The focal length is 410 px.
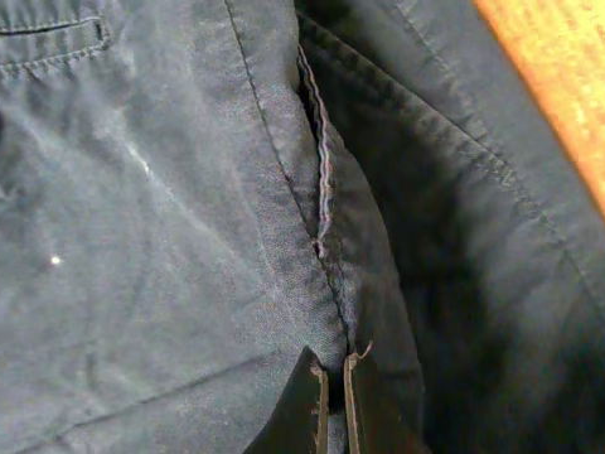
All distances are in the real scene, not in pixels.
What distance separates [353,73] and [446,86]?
0.111ft

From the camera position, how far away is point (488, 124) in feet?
0.446

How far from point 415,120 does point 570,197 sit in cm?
5.8

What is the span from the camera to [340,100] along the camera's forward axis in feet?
0.484

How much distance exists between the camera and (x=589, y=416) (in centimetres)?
12.1

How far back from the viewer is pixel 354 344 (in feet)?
0.313

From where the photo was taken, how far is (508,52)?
143 millimetres

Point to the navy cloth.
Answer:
[333,366]

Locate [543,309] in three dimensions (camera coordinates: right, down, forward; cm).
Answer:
(7.8, 2.7, 12.5)

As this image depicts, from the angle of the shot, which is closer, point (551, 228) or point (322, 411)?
point (322, 411)

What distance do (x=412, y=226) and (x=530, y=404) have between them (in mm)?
67

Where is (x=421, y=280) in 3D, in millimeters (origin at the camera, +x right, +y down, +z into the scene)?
(40, 18, 133)

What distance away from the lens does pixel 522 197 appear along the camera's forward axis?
13.1 cm

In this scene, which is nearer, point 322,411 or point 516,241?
point 322,411

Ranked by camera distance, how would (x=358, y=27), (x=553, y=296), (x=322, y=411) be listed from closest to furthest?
(x=322, y=411) → (x=553, y=296) → (x=358, y=27)

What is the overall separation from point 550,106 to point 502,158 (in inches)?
1.13

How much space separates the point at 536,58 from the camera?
141 mm

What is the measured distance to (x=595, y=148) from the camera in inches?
5.30
